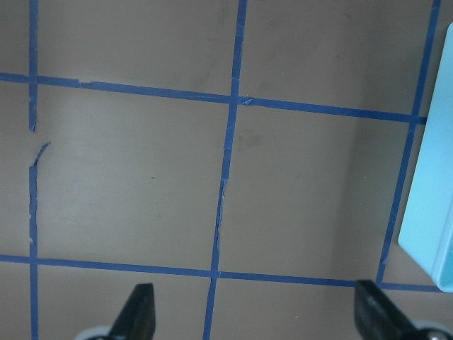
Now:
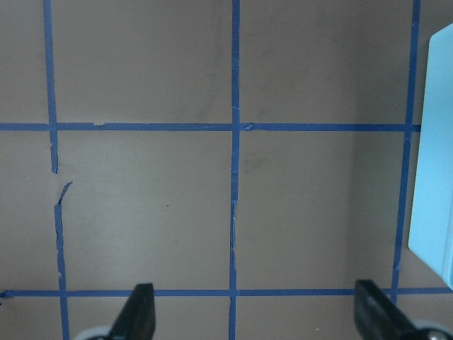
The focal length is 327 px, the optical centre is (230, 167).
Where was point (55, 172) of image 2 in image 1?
[32, 130]
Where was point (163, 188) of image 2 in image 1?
[150, 158]
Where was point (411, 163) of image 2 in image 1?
[412, 156]
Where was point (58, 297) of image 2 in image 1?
[28, 264]
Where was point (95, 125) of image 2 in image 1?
[80, 82]
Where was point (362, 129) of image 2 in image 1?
[366, 116]
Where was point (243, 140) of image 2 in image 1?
[240, 115]
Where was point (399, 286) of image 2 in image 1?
[383, 280]
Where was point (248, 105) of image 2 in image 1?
[248, 78]
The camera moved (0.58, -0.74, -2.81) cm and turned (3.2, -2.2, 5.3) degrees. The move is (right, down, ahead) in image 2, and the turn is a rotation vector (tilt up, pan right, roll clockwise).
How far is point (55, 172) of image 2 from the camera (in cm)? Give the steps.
In image 1: (32, 130)
Lens distortion: small
Without the rotation = (32, 130) rotated by (-3.2, 2.2, -5.3) degrees = (48, 166)
Shift in x = 48 - 55 = -7 px, too small to triangulate
Estimated depth ~ 45.0 cm
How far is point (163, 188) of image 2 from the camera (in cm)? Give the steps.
In image 1: (150, 158)
Lens distortion: small
Without the rotation = (150, 158) rotated by (-3.2, 2.2, -5.3) degrees = (163, 183)
Shift in y = 183 - 188 = -5 px, too small to triangulate
Estimated depth ~ 45.7 cm
